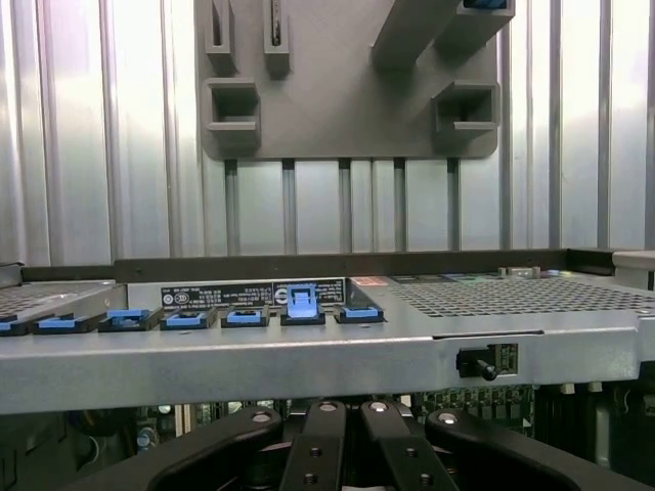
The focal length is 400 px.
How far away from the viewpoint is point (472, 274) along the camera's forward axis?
273 mm

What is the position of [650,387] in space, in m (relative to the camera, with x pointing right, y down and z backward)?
(0.200, 0.085, -0.246)

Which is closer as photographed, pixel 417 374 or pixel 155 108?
pixel 417 374

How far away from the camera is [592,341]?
12.6 centimetres

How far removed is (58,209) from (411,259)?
24.2cm

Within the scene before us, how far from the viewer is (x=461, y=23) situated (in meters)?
0.256

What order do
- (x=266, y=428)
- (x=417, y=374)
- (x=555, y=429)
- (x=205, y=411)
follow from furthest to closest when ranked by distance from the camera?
(x=555, y=429) → (x=205, y=411) → (x=417, y=374) → (x=266, y=428)

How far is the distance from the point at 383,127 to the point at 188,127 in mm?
135

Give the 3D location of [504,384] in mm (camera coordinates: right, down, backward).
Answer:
(55, 42, -125)

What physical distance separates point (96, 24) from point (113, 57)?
24 millimetres

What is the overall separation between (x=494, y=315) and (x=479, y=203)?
16.7 centimetres

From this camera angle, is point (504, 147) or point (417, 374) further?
point (504, 147)

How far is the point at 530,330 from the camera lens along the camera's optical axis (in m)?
0.126

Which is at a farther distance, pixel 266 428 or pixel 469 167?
pixel 469 167

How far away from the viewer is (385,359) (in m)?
0.120

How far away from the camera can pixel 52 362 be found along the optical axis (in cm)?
11.1

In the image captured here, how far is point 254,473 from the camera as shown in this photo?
96mm

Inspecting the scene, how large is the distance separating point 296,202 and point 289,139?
4.3 centimetres

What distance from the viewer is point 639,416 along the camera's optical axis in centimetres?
25.8

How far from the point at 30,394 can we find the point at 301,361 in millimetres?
76

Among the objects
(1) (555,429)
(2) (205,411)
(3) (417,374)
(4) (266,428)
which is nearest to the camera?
(4) (266,428)

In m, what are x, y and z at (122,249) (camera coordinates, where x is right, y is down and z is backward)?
(-0.140, -0.001, -0.275)

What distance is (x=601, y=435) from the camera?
0.288 metres
